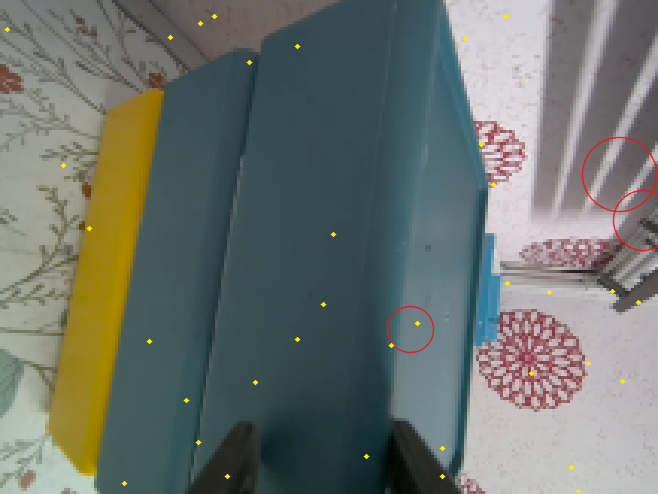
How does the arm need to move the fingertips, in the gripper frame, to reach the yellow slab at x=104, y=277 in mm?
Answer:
Left by 123 millimetres, up by 7 millimetres, forward by 84 millimetres.
